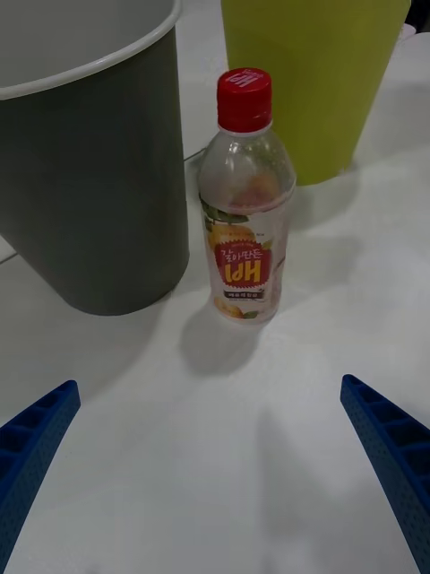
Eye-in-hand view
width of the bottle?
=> 6.0 cm
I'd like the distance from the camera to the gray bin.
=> 21.9 cm
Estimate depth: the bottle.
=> 21.8 cm
